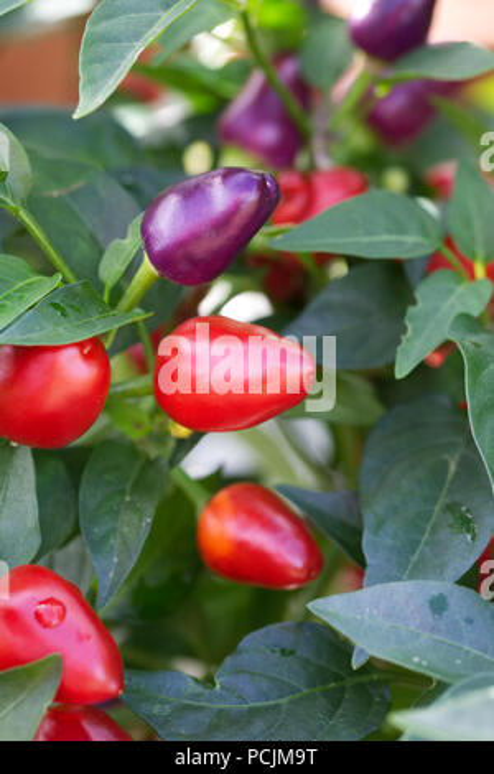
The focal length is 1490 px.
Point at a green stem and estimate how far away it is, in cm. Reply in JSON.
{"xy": [274, 78], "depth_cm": 31.9}
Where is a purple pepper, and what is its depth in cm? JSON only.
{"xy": [206, 223], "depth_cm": 22.4}
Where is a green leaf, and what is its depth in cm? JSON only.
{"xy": [265, 694], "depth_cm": 23.6}
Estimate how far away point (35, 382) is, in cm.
22.4
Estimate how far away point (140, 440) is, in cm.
26.6
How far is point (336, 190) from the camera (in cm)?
31.1
